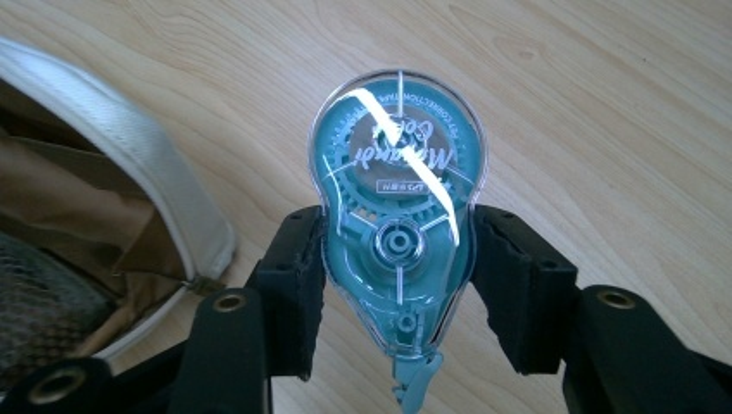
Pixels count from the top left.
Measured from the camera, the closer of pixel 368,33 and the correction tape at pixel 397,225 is the correction tape at pixel 397,225.
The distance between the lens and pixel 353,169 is 9 cm.
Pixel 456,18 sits 25 cm from the camera.
